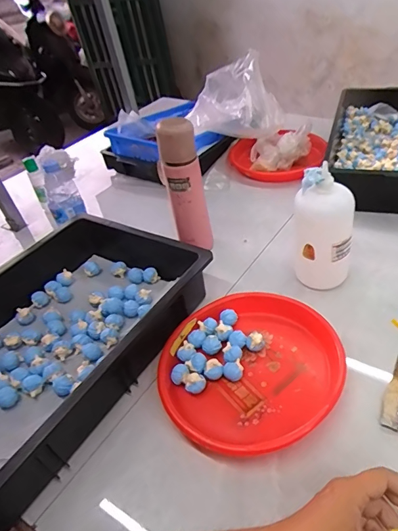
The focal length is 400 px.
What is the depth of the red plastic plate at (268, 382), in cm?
56.3
